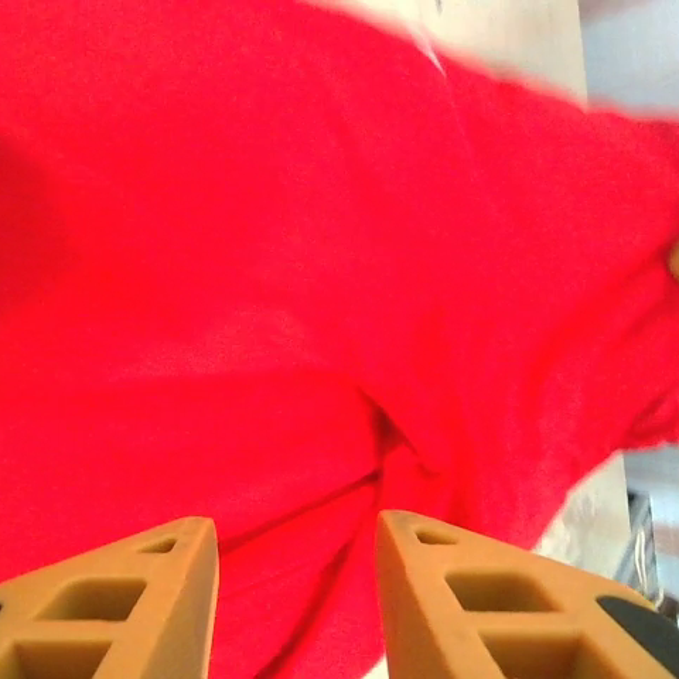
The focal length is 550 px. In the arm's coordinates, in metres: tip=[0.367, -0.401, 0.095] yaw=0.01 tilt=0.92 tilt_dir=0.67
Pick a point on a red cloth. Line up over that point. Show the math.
Red cloth: pixel (161, 244)
Where the gripper would land: (88, 476)
Error right in the picture ≈ 0.017 m
Error up in the picture ≈ 0.064 m
Picture right, in the arm's axes = (cos(yaw), sin(yaw)) = (cos(0.01), sin(0.01)) = (1.000, 0.010)
Picture up, in the arm's axes = (-sin(yaw), cos(yaw)) = (-0.010, 1.000)
Move = error right · picture right + error up · picture up = 0.017 · (1.000, 0.010) + 0.064 · (-0.010, 1.000) = (0.016, 0.064) m
Target = tip + move = (0.367, -0.401) + (0.016, 0.064) = (0.383, -0.337) m
Distance to move = √(0.016² + 0.064²) = 0.066 m
Lined up to begin with (within 0.02 m)? 0.066 ≥ 0.02, so no
